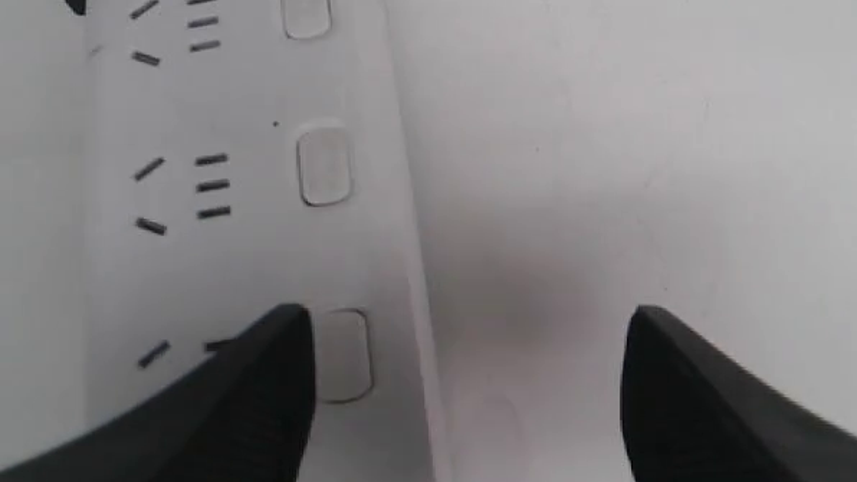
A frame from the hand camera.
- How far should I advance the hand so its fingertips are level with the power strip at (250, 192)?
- 4.8 cm
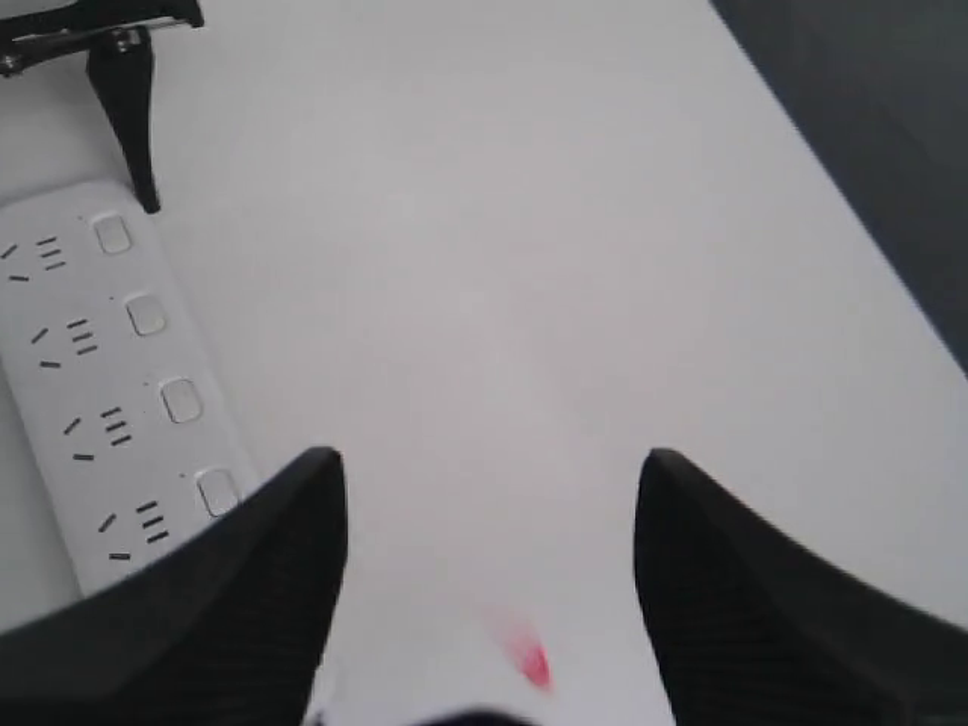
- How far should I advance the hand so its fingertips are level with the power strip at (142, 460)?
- 16.0 cm
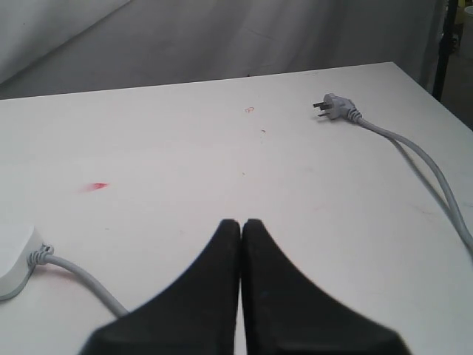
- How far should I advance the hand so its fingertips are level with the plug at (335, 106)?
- 39.7 cm
